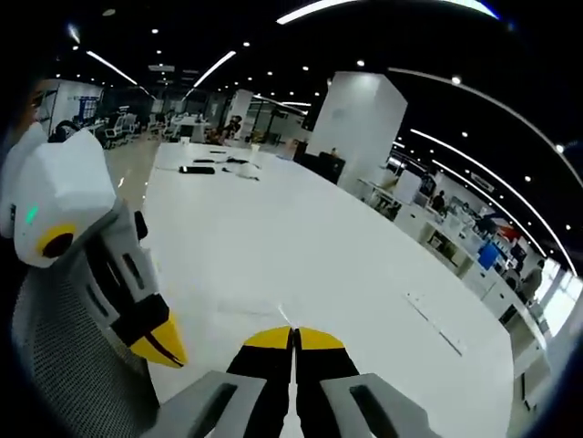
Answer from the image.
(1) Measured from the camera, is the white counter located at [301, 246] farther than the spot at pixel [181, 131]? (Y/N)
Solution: N
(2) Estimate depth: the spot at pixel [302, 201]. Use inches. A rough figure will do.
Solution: About 32 in
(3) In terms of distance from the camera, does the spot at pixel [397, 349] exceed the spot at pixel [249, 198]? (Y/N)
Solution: N
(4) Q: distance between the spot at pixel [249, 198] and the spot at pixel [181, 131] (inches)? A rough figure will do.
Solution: About 167 in
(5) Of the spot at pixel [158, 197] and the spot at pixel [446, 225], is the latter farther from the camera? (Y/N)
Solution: Y
